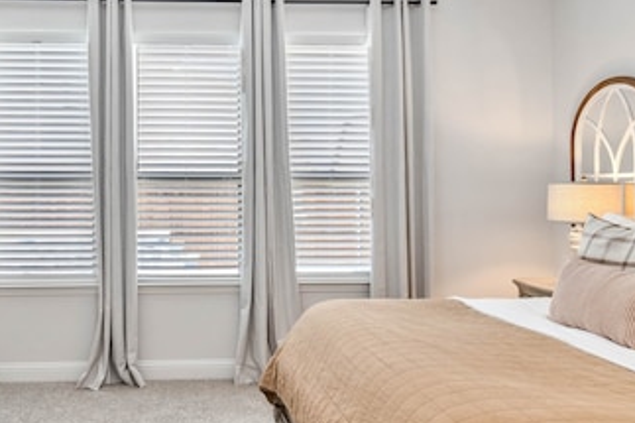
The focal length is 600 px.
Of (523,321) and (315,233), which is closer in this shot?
(523,321)

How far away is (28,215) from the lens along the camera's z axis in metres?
3.67

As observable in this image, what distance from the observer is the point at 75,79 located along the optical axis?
12.3 ft

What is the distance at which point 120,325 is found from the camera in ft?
12.0

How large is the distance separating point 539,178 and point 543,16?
1.10 m

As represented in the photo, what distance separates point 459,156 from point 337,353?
8.35 ft

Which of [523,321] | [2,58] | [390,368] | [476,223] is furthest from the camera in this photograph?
[476,223]

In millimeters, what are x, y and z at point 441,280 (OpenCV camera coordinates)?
(804, 475, 4310)

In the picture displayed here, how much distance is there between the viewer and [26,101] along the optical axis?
3.68 m

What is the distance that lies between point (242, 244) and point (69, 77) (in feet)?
5.24

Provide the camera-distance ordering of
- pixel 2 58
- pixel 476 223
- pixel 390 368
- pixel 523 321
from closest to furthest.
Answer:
1. pixel 390 368
2. pixel 523 321
3. pixel 2 58
4. pixel 476 223

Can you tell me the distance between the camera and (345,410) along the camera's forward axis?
71.7 inches

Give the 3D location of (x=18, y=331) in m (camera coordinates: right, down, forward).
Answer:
(-1.97, 0.79, 3.62)

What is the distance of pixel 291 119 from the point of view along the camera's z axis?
13.4 feet

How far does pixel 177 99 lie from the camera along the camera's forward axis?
12.8 ft

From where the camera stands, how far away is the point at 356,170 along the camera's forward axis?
166 inches

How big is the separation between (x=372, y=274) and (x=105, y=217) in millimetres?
1807

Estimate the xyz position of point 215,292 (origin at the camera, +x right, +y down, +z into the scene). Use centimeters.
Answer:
(-70, 55, 395)

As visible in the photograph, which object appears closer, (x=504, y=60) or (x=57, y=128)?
(x=57, y=128)

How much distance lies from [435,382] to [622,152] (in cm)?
273

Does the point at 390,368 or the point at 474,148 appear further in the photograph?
the point at 474,148

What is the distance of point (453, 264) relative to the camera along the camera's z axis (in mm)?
4325

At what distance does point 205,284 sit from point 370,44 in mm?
1939
